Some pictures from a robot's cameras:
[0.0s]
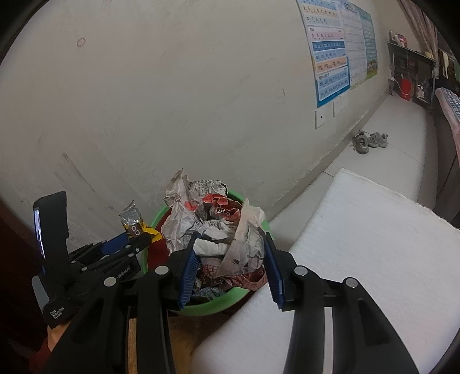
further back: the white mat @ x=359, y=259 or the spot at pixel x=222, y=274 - The white mat @ x=359, y=259
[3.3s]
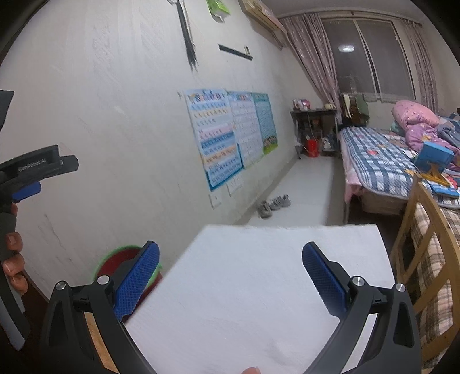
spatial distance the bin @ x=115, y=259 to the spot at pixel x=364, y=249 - 74.1 centimeters
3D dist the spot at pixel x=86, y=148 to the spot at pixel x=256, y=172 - 123.9 centimeters
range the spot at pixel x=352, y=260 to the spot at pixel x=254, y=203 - 115.3 centimeters
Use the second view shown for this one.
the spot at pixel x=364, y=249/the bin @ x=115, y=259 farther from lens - The bin @ x=115, y=259
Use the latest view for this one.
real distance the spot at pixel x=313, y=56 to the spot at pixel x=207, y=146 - 253.6 centimeters
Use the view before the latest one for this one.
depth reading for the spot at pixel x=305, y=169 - 78.7 centimeters
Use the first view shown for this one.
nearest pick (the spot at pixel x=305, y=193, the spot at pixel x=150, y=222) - The spot at pixel x=150, y=222
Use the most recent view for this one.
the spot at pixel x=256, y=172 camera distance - 146.0 centimeters
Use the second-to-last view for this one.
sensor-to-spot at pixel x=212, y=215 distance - 12.7 centimeters
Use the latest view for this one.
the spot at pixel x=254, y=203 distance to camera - 145.5 centimeters
